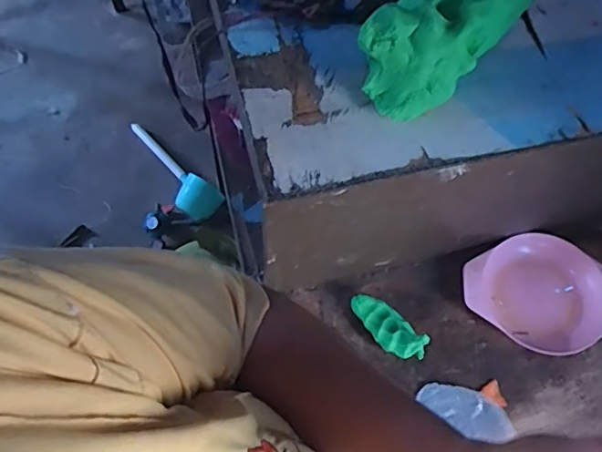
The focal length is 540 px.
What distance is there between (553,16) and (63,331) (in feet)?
1.77

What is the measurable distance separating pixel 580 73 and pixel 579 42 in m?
0.04

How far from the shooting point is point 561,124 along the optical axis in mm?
477

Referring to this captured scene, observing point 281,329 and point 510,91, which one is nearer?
point 281,329

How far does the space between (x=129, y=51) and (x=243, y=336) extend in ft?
5.56

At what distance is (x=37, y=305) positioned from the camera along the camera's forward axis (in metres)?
0.22

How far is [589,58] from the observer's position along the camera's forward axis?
1.719ft

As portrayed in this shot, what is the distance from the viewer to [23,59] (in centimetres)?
170.0

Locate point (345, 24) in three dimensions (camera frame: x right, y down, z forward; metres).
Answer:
(0.043, -0.197, 0.525)

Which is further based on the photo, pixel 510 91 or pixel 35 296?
pixel 510 91

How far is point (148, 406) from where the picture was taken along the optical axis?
0.24 meters

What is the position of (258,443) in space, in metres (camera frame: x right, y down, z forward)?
(-0.021, 0.110, 0.272)

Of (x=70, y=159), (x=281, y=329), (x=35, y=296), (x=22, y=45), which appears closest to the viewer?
(x=35, y=296)

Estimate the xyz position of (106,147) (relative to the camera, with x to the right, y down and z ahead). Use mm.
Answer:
(-567, -230, 1570)

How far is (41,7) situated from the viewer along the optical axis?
1.79 m

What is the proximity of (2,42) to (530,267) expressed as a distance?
1.79 metres

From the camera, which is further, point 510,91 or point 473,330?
point 473,330

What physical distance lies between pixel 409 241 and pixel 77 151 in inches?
49.26

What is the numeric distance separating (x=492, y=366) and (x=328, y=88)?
14.50 inches

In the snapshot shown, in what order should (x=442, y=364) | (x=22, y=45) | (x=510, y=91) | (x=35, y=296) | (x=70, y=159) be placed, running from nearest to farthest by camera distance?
(x=35, y=296) < (x=510, y=91) < (x=442, y=364) < (x=70, y=159) < (x=22, y=45)

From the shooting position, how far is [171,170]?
1.55 m

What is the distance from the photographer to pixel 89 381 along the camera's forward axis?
8.62 inches

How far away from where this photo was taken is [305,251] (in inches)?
21.57
